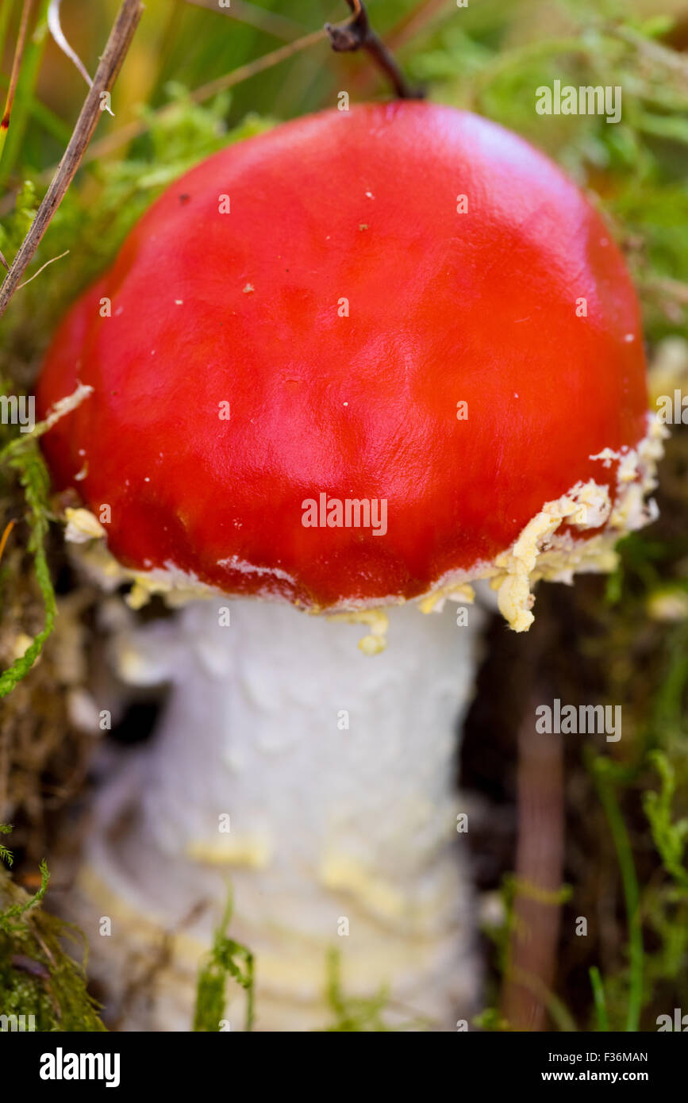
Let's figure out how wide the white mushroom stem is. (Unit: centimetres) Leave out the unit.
4.7
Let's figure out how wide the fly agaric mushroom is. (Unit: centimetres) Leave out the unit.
5.8
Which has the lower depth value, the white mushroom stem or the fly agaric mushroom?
fly agaric mushroom
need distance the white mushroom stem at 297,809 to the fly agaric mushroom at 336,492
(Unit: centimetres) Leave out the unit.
5.4
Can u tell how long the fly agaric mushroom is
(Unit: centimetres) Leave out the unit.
9.6
